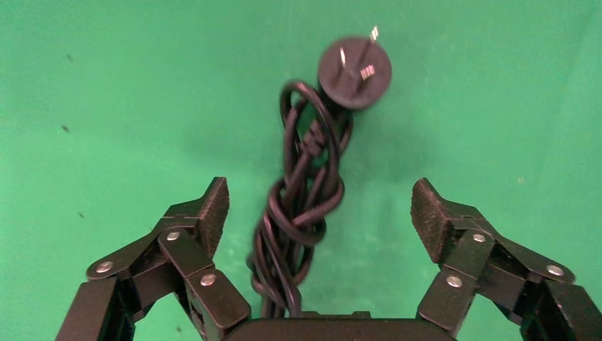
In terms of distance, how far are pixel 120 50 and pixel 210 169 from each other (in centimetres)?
8.6

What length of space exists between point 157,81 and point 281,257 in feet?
0.411

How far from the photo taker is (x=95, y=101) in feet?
0.603

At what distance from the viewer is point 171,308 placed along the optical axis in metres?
0.209

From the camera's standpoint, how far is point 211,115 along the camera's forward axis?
7.24 inches

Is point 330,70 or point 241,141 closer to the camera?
point 330,70

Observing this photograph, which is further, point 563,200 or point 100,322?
point 563,200

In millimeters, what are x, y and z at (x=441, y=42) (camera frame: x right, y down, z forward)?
(79, -75, 174)

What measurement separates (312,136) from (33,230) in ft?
0.633

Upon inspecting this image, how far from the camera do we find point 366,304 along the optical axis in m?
0.205

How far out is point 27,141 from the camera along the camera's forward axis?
0.189 metres

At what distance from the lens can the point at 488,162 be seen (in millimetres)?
185

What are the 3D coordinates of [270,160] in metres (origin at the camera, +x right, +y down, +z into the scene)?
(-0.019, -0.008, 0.188)

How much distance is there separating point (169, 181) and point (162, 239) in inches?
3.64

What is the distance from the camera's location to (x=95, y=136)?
0.616 feet

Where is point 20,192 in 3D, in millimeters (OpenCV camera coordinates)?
(-179, 11, 195)

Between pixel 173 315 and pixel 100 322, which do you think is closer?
pixel 100 322

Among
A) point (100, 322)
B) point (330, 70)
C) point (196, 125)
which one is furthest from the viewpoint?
point (196, 125)

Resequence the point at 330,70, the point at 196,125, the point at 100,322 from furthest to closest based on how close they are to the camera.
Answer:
the point at 196,125
the point at 330,70
the point at 100,322

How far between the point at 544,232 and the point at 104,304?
234 mm

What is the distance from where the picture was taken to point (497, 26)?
172 millimetres

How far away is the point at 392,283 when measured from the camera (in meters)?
0.202

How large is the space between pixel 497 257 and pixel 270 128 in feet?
0.424
